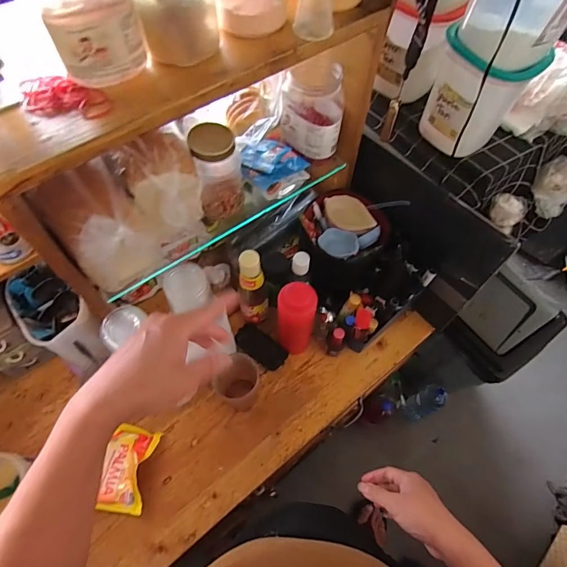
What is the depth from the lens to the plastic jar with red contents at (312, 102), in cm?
60.4
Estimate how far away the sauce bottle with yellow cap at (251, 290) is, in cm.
68.5
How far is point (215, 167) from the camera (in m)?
0.515
